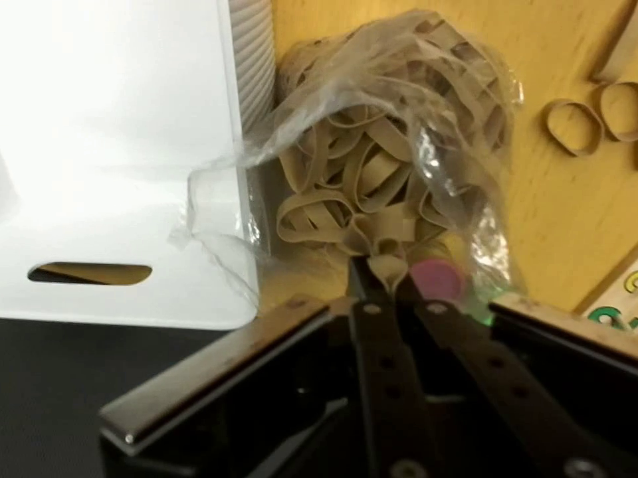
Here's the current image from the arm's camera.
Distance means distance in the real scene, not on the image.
Calculate the distance from pixel [379, 56] to pixel [254, 68]. Roughly is fine.
9 centimeters
Let me know the depth of pixel [205, 384]. Roughly is fine.
9 centimeters
Depth ordering question: pixel [576, 311] in front of pixel [102, 277] relative to the camera? (Y/N)
N
Could you work out the distance between pixel [294, 215] and pixel [102, 277]? Roughly is fine.
19 centimeters
I want the one farther from the camera, pixel [379, 56] or pixel [38, 382].
Pixel [38, 382]
what depth is pixel [294, 215] at
Roughly is fine.
27 centimeters
